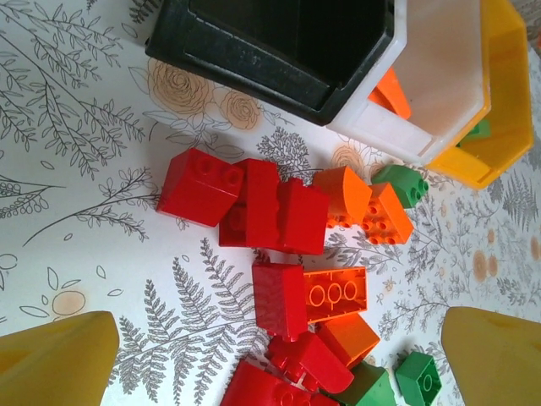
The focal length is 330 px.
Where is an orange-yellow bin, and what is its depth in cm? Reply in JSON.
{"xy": [507, 101], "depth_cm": 34.6}
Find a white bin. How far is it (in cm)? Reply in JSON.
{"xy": [439, 76], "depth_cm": 28.2}
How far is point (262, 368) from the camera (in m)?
0.206
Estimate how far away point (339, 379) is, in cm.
20.2
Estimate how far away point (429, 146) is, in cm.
27.5
